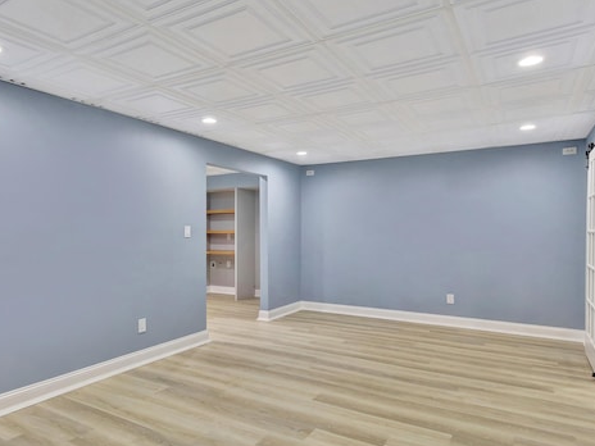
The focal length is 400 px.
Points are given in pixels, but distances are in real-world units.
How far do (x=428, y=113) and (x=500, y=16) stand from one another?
1786 millimetres

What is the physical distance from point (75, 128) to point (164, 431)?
252 centimetres

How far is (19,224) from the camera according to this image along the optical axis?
285 centimetres

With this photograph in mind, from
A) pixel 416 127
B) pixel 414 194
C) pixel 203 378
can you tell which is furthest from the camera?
pixel 414 194

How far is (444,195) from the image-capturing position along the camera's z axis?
5.93m

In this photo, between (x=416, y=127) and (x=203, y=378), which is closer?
(x=203, y=378)

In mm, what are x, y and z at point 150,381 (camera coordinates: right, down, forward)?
(-1300, 1398, 3426)

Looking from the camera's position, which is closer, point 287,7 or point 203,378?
point 287,7

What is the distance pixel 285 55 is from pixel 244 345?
331cm

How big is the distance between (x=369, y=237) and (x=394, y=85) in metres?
3.47

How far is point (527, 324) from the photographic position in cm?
546

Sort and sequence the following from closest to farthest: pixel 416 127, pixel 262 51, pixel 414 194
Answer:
pixel 262 51 → pixel 416 127 → pixel 414 194

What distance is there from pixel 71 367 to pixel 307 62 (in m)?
3.04

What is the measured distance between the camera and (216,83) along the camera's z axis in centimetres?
300

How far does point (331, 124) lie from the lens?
428 centimetres

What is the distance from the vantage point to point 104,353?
3.50 m

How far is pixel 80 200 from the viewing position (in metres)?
3.30

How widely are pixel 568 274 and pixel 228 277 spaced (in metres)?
5.94

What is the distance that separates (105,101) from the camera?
3343 mm

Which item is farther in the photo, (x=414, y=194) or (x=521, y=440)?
(x=414, y=194)

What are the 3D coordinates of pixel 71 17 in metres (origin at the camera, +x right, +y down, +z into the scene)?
(-1.17, -1.06, 1.99)

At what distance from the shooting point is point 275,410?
9.68 feet

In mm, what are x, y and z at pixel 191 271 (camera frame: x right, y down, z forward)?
(-1229, 555, 4546)
